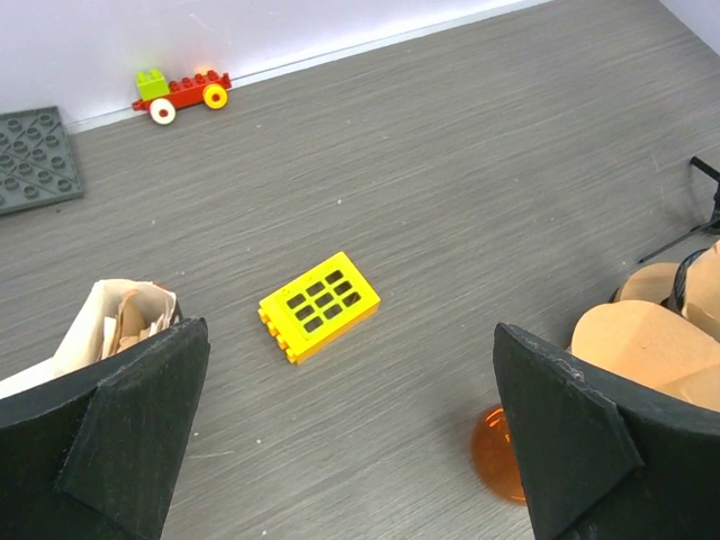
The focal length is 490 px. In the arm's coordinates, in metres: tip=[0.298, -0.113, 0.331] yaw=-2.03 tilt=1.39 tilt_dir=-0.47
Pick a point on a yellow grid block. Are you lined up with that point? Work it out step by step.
Yellow grid block: at (313, 309)
Spot straight below the gripper: (333, 470)
Offset right in the picture ~ -0.023 m
Offset up in the picture ~ 0.138 m
Picture right, in the arm's axes = (cos(yaw), sin(yaw)) = (cos(-2.03), sin(-2.03)) = (-0.443, -0.896)
Picture up, in the arm's axes = (-sin(yaw), cos(yaw)) = (0.896, -0.443)
Move = offset right * picture right + offset up * picture up = -0.023 * (-0.443, -0.896) + 0.138 * (0.896, -0.443) = (0.134, -0.041) m
Goal = tip + move = (0.298, -0.113) + (0.134, -0.041) = (0.432, -0.154) m
Distance to move = sqrt(0.134**2 + (-0.041)**2) = 0.140 m
Lined up (within 0.02 m)? 0.140 >= 0.02, so no
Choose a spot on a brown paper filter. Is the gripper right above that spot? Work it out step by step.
Brown paper filter: at (633, 338)
Spot straight below the gripper: (333, 470)
Offset right in the picture ~ 0.161 m
Offset up in the picture ~ 0.042 m
Picture right, in the arm's axes = (cos(yaw), sin(yaw)) = (cos(-2.03), sin(-2.03)) = (-0.443, -0.896)
Picture up, in the arm's axes = (-sin(yaw), cos(yaw)) = (0.896, -0.443)
Move = offset right * picture right + offset up * picture up = 0.161 * (-0.443, -0.896) + 0.042 * (0.896, -0.443) = (-0.034, -0.163) m
Goal = tip + move = (0.298, -0.113) + (-0.034, -0.163) = (0.264, -0.276) m
Distance to move = sqrt((-0.034)**2 + (-0.163)**2) = 0.167 m
Lined up (within 0.02 m)? 0.167 >= 0.02, so no
